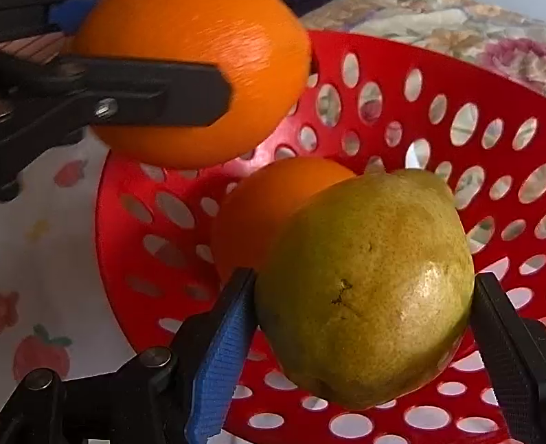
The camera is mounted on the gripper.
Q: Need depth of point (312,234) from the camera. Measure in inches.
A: approx. 4.0 inches
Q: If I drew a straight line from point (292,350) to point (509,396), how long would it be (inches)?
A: approx. 2.0 inches
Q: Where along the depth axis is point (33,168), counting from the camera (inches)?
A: approx. 14.2 inches
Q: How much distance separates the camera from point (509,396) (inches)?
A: approx. 2.8 inches
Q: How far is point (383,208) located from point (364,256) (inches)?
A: approx. 0.6 inches
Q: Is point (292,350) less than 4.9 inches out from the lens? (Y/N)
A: Y
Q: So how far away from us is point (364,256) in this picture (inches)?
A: approx. 3.7 inches
